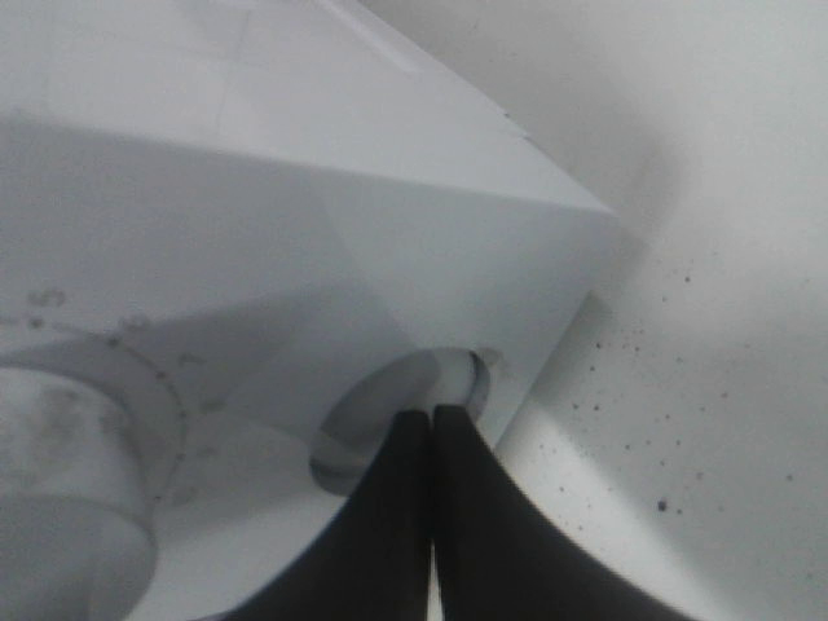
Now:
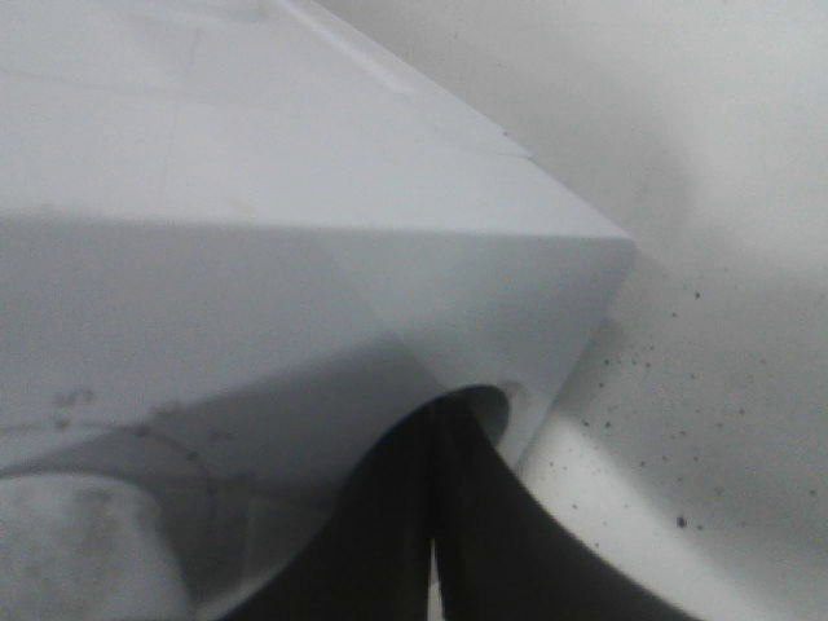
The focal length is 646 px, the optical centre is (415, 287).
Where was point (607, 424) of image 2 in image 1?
[596, 408]
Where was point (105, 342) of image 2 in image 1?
[74, 247]
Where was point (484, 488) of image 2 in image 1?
on the gripper
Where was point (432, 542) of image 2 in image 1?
on the gripper
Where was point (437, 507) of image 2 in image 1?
on the gripper
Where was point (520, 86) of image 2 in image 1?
[532, 75]
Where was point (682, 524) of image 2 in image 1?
[662, 508]
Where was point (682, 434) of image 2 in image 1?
[666, 417]
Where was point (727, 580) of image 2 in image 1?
[704, 565]
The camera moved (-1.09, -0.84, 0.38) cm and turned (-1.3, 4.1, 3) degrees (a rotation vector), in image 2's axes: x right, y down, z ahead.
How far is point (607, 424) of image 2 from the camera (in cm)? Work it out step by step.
In image 1: (596, 408)
Lens distortion: small
Corrected for the turn = (596, 408) rotated by (1.3, -4.1, -3) degrees = (552, 383)
Shift in x = 552 - 607 = -55 px
Pixels from centre = 552 - 415 = 137 px
Depth = (focal length * move right - pixels from centre * move ahead) / shift = (646 * (-1.09) - 137 * 0.38) / (-55) = (-704.14 - 52.06) / (-55) = -756.2 / (-55) = 13.7 cm
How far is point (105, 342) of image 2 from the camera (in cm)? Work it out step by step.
In image 1: (74, 247)
Lens distortion: small
Corrected for the turn = (74, 247) rotated by (1.3, -4.1, -3) degrees = (10, 250)
Shift in x = 10 - 105 = -95 px
Pixels from centre = 10 - 415 = -405 px
Depth = (focal length * move right - pixels from centre * move ahead) / shift = (646 * (-1.09) - (-405) * 0.38) / (-95) = (-704.14 - (-153.9)) / (-95) = -550.24 / (-95) = 5.8 cm
